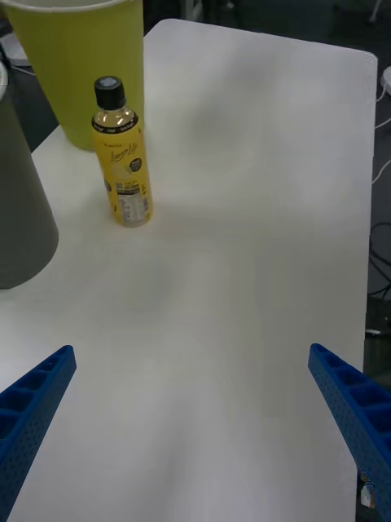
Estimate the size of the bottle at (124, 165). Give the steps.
True span ≈ 20.6 cm
Edge pixels: (102, 77), (139, 225)
Span in the image = √((139 − 102)² + (225 − 77)²) = 153 px
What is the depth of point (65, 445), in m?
0.332
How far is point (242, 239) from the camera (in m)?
0.485
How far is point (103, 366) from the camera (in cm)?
37.7
